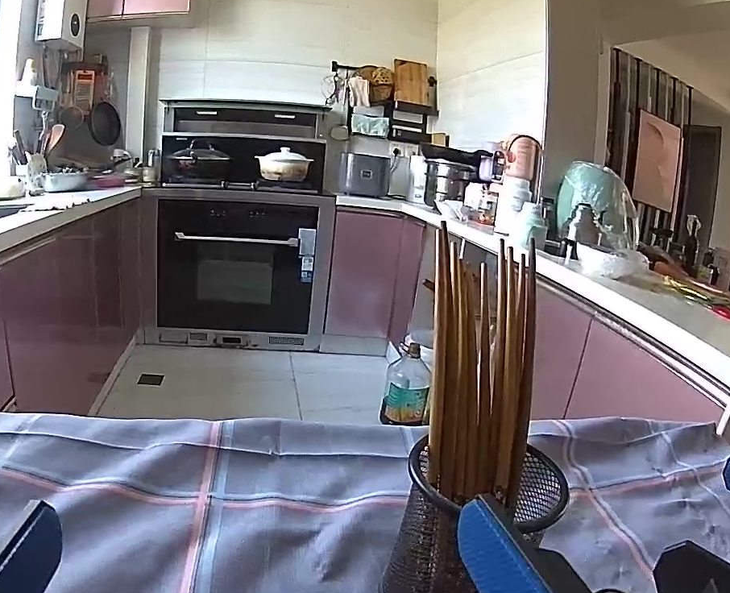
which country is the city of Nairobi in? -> Nairobi is in Kenya.
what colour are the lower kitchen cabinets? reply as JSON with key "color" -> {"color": "pink"}
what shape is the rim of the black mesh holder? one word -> Round
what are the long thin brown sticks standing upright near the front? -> They look like wooden chopsticks.
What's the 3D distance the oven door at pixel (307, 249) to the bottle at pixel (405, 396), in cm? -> Around 86 centimetres, point to point.
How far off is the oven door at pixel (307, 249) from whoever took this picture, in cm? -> It's 226 centimetres away.
